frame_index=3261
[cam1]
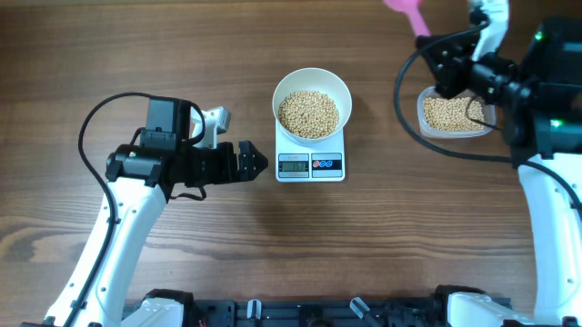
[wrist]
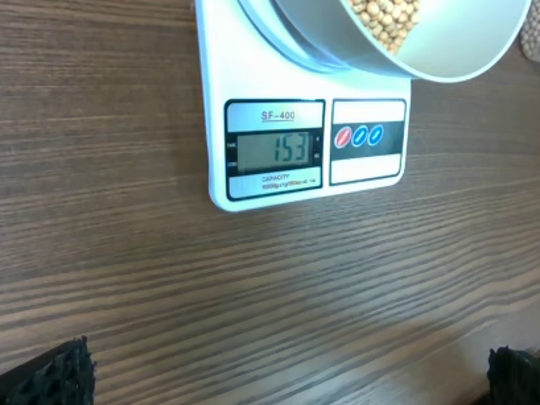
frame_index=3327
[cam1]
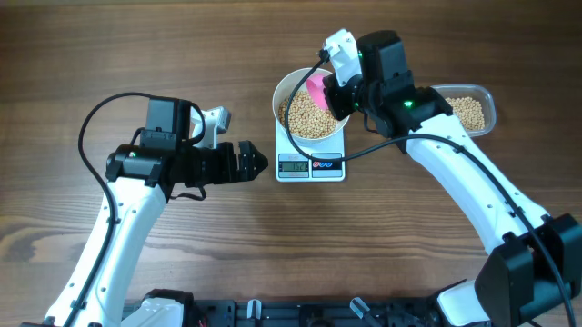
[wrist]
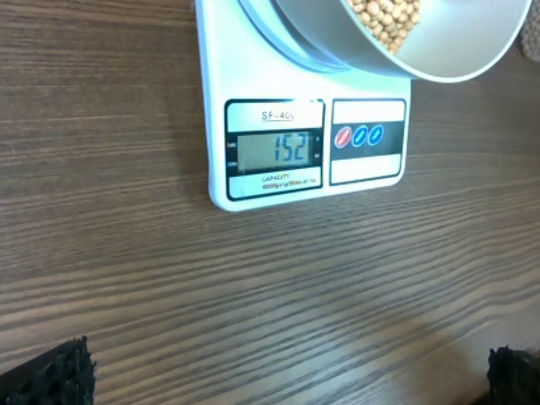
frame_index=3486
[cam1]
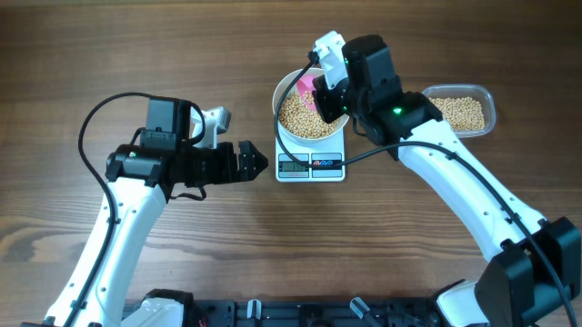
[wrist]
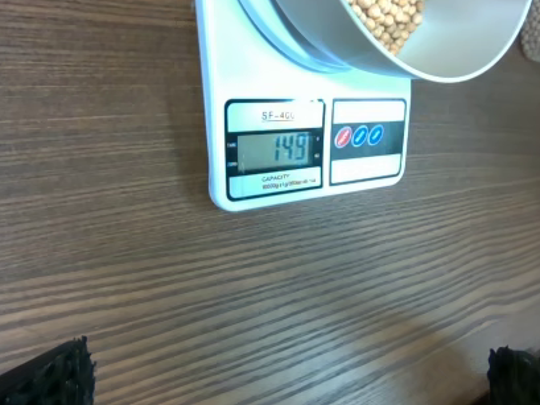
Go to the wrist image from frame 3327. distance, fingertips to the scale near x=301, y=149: 0.178 m.
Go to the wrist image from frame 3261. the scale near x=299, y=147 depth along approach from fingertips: 0.177 m.
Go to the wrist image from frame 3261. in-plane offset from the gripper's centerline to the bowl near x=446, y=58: Right 0.077 m, up 0.048 m.
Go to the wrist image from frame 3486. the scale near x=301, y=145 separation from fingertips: 0.178 m.
